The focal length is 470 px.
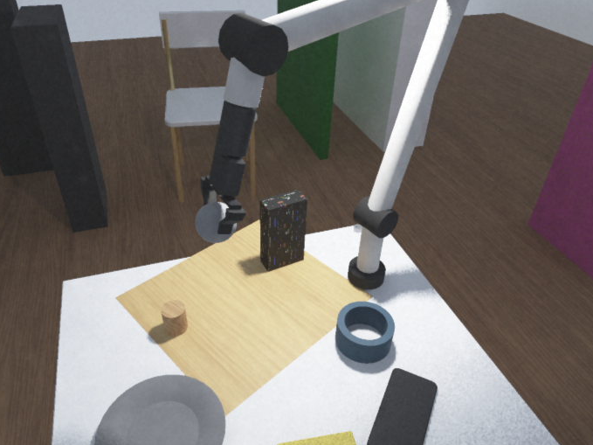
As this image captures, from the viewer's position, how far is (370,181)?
106.49 inches

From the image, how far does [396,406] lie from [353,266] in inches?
11.84

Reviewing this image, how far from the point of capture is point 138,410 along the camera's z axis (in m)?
0.741

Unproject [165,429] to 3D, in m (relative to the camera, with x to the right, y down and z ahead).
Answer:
(-0.198, 0.313, 0.720)

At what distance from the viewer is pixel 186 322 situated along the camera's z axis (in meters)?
0.870

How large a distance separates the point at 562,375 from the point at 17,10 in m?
2.848

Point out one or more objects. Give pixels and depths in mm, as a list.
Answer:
- phone [403, 418]: 748 mm
- cylinder [174, 317]: 835 mm
- box [282, 229]: 958 mm

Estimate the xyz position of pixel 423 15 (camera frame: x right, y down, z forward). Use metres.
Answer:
(0.675, -1.105, 2.529)

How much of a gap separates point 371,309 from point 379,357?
86 millimetres

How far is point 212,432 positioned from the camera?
712mm

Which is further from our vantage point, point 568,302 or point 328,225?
point 328,225

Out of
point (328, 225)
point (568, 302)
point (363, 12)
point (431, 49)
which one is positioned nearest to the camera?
point (363, 12)

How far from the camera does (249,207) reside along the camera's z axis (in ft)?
8.070

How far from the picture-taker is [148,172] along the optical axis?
2.698 metres

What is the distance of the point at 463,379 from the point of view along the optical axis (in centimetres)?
81.7

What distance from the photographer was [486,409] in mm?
775

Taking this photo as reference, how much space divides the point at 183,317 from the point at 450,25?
65.8 centimetres

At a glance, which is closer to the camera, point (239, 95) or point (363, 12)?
point (239, 95)
